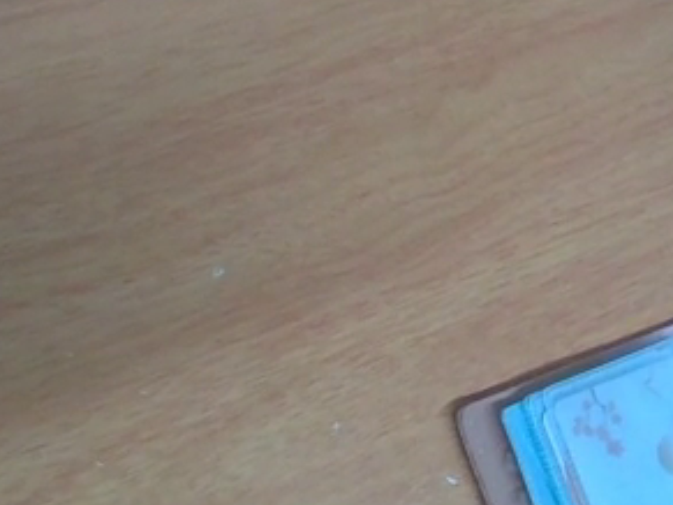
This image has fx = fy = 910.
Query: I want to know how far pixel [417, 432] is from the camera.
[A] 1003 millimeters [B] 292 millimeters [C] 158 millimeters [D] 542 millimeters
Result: B
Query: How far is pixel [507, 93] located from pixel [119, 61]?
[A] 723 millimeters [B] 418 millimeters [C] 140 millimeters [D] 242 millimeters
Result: C
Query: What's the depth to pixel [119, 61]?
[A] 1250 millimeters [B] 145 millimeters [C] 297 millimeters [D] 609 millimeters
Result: C
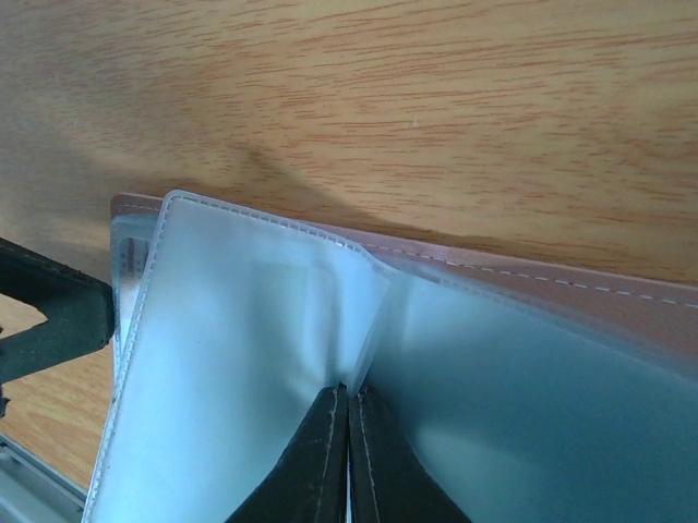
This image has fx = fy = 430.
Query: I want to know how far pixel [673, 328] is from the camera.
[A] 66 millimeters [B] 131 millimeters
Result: A
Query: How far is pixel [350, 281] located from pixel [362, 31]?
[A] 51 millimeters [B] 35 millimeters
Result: A
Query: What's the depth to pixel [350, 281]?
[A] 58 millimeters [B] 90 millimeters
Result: B
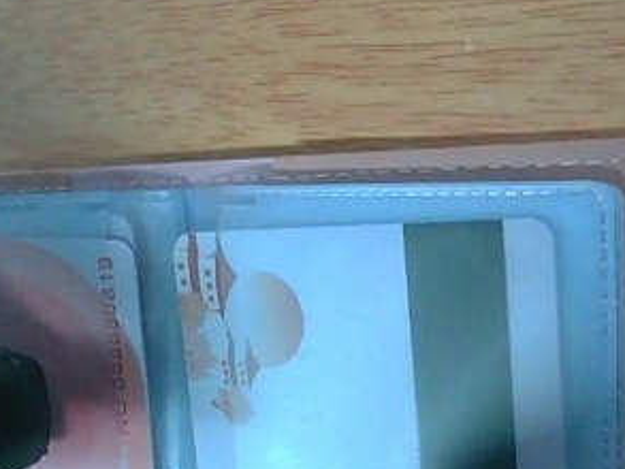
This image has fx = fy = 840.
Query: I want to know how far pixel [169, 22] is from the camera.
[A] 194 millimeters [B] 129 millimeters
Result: B
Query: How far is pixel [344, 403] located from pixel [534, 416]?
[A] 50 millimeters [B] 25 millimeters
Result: B
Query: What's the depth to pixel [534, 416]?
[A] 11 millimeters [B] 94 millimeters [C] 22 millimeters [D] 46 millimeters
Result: B
